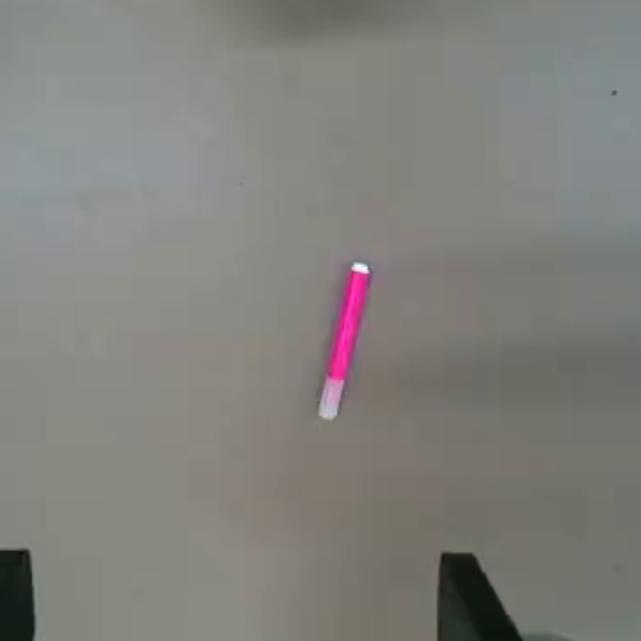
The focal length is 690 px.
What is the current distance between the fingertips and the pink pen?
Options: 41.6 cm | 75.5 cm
41.6 cm

